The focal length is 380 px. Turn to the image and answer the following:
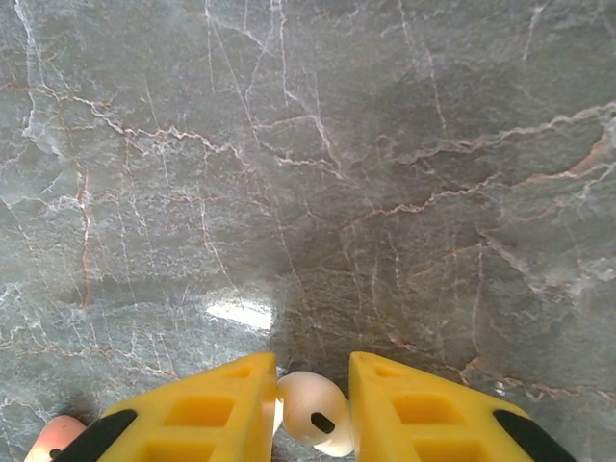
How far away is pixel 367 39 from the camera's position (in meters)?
0.074

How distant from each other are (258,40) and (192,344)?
80 mm

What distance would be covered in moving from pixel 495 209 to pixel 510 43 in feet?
0.101

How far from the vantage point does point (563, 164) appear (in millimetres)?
70

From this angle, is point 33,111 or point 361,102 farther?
point 33,111

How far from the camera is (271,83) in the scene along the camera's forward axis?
3.22 inches

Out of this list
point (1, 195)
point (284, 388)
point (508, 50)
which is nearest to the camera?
point (508, 50)

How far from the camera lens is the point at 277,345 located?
0.321 feet

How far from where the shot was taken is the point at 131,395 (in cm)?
11.8

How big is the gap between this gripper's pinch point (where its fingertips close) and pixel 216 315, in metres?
0.030

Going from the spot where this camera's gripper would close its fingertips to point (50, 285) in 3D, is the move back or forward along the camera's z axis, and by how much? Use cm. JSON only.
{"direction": "forward", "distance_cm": 2.3}

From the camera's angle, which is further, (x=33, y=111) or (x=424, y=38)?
(x=33, y=111)

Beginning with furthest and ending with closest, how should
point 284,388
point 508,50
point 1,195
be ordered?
1. point 1,195
2. point 284,388
3. point 508,50

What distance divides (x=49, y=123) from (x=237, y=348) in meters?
0.080

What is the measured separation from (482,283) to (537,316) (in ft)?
0.042

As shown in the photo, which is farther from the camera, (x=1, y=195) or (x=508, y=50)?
(x=1, y=195)

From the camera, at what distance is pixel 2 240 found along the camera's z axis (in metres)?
0.118

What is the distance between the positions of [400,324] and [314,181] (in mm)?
39

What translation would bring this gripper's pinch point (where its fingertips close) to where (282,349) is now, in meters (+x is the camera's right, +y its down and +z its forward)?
(-0.008, -0.003, 0.004)

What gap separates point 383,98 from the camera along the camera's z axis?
3.00 inches

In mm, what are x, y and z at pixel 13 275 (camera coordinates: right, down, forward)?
(-96, 15, 120)

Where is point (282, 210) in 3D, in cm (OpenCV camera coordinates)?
(-0.7, -0.4, 8.8)

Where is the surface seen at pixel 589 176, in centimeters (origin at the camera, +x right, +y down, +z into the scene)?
(5.2, -1.0, 6.9)

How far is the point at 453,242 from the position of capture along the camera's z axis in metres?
0.079

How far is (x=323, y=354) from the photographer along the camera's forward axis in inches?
3.72

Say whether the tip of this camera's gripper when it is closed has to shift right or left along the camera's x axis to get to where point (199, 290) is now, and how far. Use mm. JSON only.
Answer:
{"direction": "left", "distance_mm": 30}

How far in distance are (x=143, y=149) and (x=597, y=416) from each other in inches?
4.74
